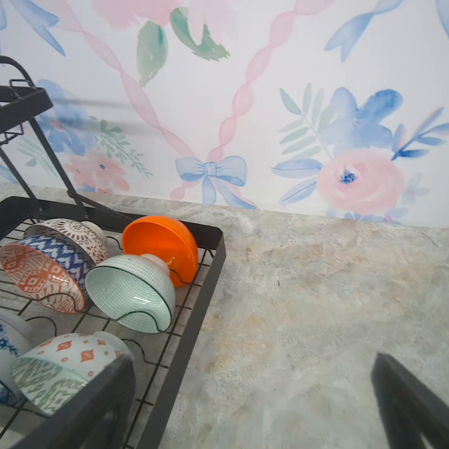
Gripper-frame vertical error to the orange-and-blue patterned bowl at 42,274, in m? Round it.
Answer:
Down 0.14 m.
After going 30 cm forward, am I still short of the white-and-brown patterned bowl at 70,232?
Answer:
No.
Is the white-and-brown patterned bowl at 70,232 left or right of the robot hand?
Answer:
Left.
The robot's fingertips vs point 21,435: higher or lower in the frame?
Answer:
Higher.
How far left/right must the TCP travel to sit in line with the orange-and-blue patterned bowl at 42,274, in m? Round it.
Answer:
Left 0.31 m.
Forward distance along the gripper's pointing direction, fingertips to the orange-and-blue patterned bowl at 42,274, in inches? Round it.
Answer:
Around 9 in.
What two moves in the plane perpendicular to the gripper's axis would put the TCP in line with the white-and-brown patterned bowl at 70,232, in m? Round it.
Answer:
Left 0.23 m / down 0.07 m.
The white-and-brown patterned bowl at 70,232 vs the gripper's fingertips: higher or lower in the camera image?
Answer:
Higher.
